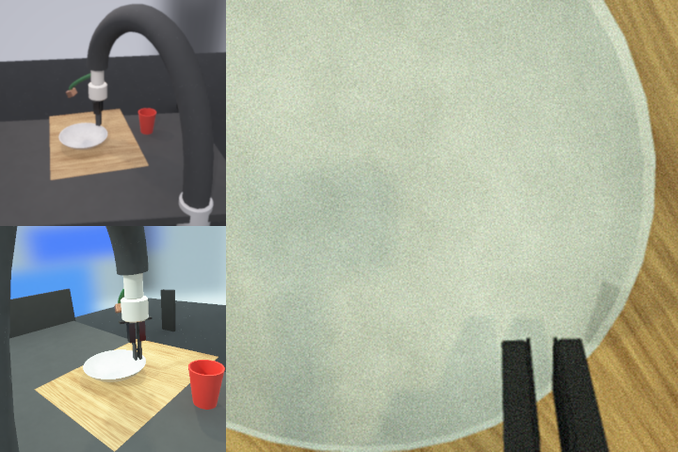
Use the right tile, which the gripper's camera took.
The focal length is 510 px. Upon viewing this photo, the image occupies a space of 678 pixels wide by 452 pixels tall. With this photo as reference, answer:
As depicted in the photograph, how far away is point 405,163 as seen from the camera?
0.556ft

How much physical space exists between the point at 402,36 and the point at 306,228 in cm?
7.3

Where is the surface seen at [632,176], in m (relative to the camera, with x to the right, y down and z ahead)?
(0.049, -0.014, 0.136)

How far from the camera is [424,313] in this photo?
0.623ft

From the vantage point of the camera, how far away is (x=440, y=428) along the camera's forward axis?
0.585 feet

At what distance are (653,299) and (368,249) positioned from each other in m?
0.107

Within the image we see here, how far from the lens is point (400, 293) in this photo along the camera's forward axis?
0.190 metres

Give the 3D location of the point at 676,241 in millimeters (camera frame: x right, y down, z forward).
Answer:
(80, 6, 176)

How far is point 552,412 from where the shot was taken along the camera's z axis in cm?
21.4

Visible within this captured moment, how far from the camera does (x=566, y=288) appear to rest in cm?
16.3

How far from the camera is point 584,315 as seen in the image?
158 millimetres

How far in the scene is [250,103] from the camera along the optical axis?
16.6 cm

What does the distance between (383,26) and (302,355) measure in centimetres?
11.8

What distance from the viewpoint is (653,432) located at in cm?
21.4

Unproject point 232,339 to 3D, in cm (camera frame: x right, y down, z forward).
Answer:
(-7.7, 4.0, 18.9)

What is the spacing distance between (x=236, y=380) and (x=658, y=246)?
0.156 metres
